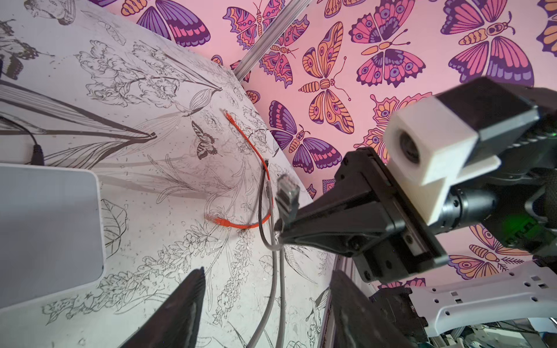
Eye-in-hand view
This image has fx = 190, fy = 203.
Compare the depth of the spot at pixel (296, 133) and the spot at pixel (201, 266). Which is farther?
the spot at pixel (296, 133)
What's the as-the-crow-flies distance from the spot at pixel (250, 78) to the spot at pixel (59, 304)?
approximately 77.8 cm
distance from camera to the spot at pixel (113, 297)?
approximately 18.0 cm
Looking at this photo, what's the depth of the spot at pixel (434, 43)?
approximately 53.3 cm
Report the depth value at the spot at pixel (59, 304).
approximately 15.5 cm
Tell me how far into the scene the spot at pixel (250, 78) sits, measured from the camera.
approximately 78.6 cm
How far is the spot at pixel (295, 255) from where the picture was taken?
approximately 43.5 cm
